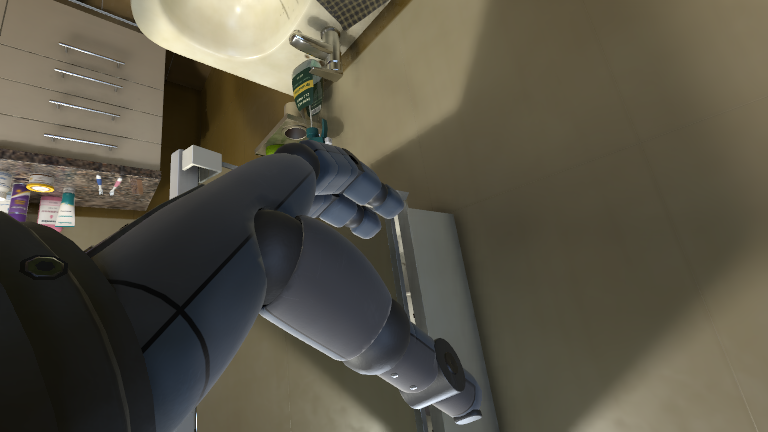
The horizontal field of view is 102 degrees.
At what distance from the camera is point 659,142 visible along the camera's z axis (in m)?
0.340

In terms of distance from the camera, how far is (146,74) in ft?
4.721

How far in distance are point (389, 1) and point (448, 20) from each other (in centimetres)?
20.2

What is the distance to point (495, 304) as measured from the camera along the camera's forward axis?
0.462 metres

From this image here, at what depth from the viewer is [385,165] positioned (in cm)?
66.4

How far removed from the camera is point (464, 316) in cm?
46.6

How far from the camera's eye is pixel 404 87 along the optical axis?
2.097ft

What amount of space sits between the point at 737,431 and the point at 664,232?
18.8 centimetres

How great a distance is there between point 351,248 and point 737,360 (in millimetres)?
414

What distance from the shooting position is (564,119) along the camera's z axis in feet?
1.352

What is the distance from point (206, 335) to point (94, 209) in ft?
6.547

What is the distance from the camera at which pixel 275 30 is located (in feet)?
2.475

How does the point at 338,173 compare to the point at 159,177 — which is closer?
the point at 338,173

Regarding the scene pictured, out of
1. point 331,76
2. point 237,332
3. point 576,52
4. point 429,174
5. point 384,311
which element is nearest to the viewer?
point 237,332

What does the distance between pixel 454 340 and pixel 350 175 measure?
0.368m

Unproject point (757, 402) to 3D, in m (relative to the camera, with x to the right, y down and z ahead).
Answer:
(0.334, 0.167, 0.278)

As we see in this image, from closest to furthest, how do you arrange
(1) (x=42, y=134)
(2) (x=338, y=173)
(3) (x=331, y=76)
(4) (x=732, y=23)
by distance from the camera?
(2) (x=338, y=173) → (4) (x=732, y=23) → (3) (x=331, y=76) → (1) (x=42, y=134)

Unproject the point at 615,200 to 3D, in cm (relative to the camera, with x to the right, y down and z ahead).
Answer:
(27.2, -1.8, 36.5)

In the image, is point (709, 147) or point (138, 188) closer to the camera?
point (709, 147)

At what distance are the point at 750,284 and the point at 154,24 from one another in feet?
3.363

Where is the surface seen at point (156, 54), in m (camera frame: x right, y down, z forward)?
(-1.096, -0.778, 1.496)

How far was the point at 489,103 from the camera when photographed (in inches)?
19.47

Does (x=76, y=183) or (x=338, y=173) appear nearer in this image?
(x=338, y=173)
